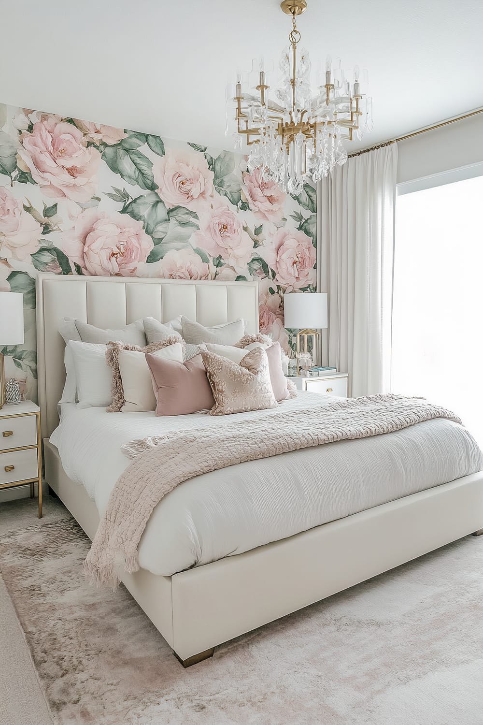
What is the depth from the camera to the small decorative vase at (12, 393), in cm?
317.6
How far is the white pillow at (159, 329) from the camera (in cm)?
339.8
